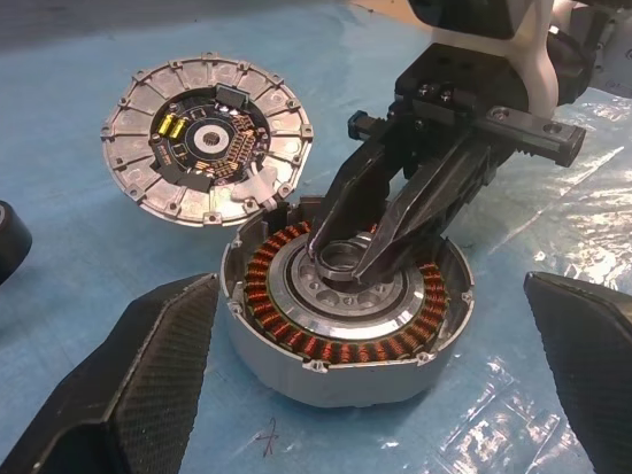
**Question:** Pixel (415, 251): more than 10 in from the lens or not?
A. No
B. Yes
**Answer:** A

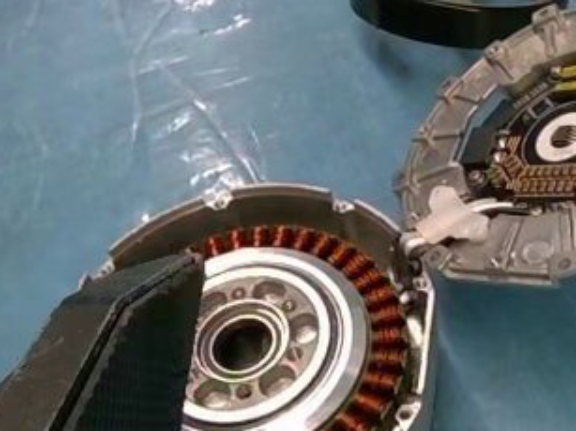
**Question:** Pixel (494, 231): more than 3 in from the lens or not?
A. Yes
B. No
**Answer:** A

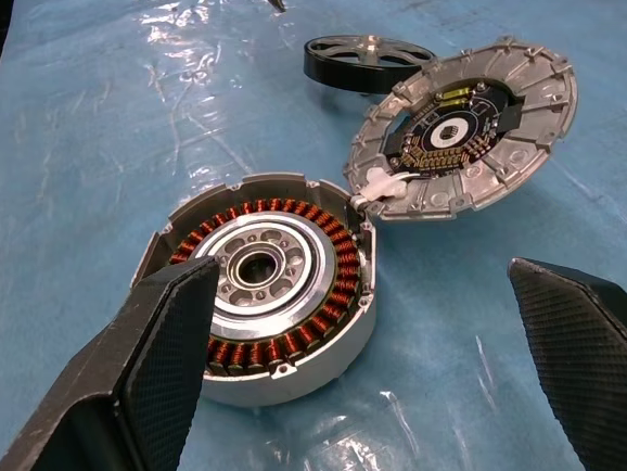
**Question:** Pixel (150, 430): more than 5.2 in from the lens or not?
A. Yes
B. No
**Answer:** B

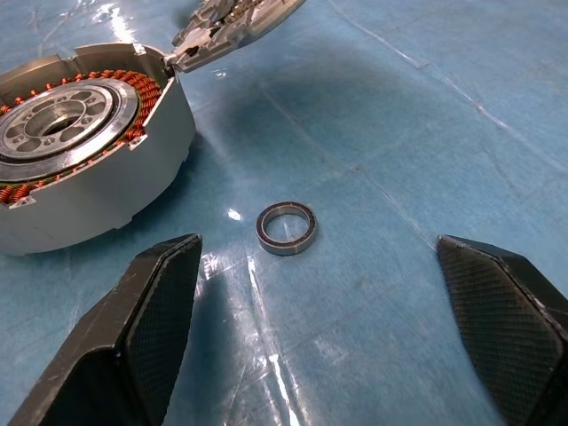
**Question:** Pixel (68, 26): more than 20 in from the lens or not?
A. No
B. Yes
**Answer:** A

